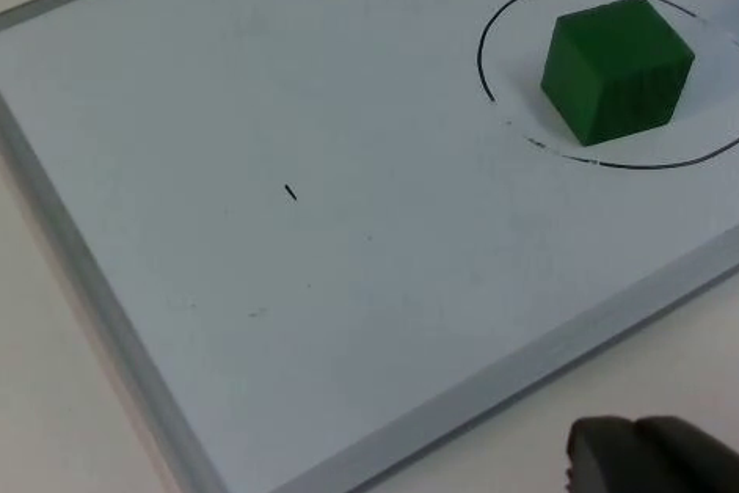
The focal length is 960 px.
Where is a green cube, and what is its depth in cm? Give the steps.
Pixel: (618, 63)
Endpoints: (544, 89), (691, 50)
Span in the image = √((691 − 544)² + (89 − 50)²) = 152 px
Actual span ≈ 7.5 cm
Depth = focal length × actual span / span in the image = 960 × 7.5 / 152 = 47.4 cm
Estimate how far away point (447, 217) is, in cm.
49.0
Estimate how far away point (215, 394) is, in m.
0.439
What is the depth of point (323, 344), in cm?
45.0
